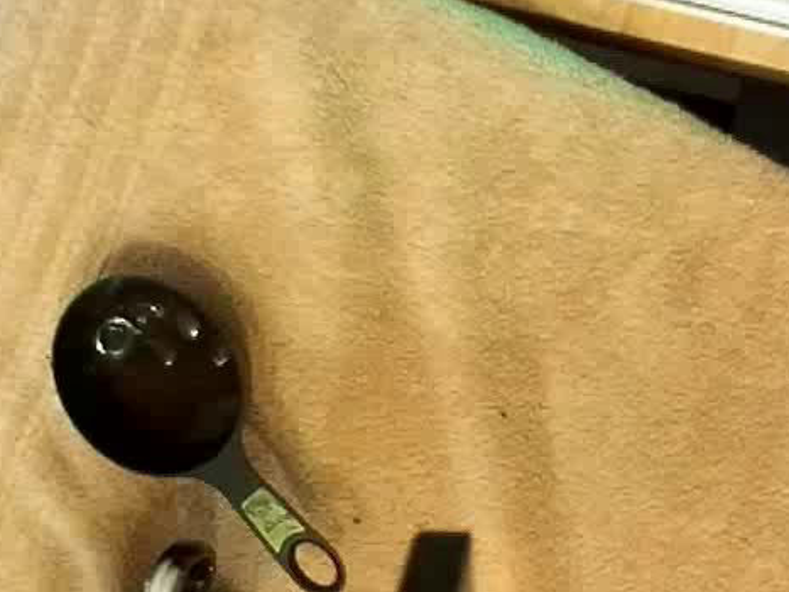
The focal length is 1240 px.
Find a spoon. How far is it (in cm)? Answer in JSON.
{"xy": [146, 369], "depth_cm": 57.5}
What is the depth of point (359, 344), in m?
0.576
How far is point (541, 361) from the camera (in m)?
0.570
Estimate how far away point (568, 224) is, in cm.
56.2
